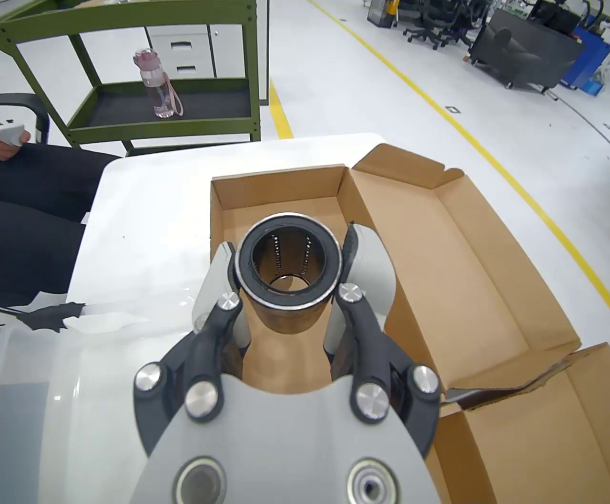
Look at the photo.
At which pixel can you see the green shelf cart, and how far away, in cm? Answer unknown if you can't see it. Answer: (143, 72), 71 cm
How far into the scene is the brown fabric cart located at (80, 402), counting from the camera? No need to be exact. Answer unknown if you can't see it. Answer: unknown
